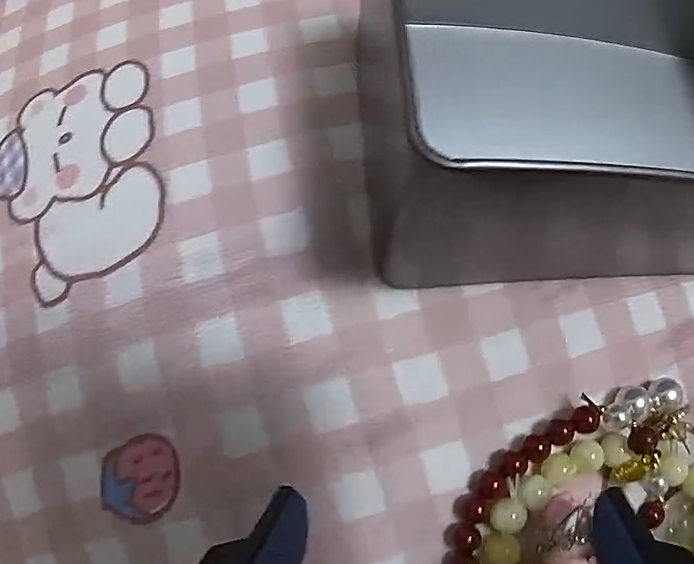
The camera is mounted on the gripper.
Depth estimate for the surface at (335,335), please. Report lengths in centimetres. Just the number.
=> 13.7
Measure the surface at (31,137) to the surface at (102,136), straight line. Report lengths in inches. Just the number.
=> 1.2
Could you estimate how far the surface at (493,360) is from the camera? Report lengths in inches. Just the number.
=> 5.3
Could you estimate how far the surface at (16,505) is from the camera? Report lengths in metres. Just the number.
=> 0.122
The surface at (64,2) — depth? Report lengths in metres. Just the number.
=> 0.172
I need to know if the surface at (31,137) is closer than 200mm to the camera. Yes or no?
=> Yes
